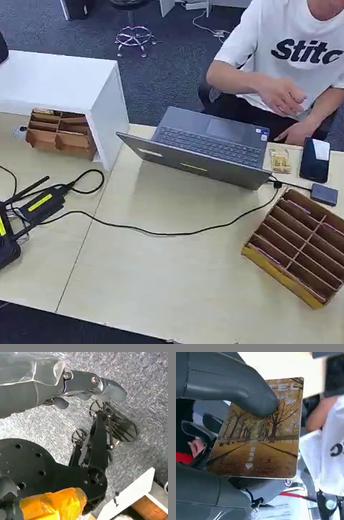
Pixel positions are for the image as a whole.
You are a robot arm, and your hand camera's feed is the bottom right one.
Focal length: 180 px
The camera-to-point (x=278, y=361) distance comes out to 0.423 meters.
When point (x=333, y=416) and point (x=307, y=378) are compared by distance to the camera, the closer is point (x=307, y=378).
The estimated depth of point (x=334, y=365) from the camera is 0.425 meters.
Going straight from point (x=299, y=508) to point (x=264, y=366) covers 7.279 meters.
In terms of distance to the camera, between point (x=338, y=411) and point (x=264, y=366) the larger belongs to point (x=338, y=411).
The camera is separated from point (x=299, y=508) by 6.867 meters.
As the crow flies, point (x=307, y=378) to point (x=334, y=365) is 0.081 meters.
